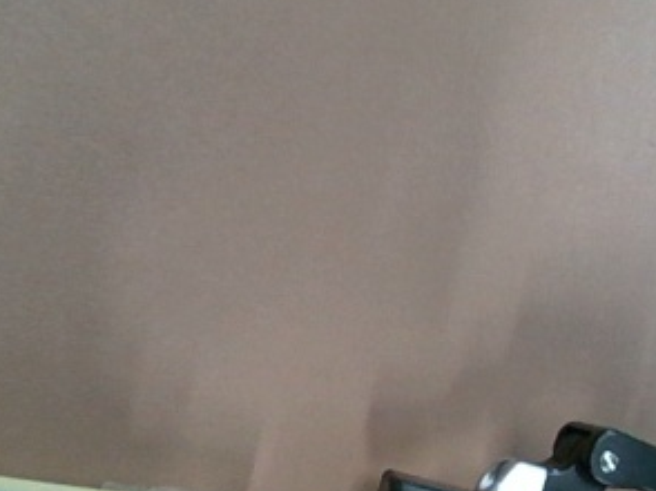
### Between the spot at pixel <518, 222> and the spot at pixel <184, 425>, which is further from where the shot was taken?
the spot at pixel <518, 222>

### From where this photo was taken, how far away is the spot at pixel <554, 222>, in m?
around 0.262 m

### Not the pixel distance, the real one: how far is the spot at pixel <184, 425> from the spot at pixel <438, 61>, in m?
around 0.115 m

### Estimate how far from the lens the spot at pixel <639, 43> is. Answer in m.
around 0.274 m

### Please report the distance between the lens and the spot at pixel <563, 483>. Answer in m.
around 0.221 m

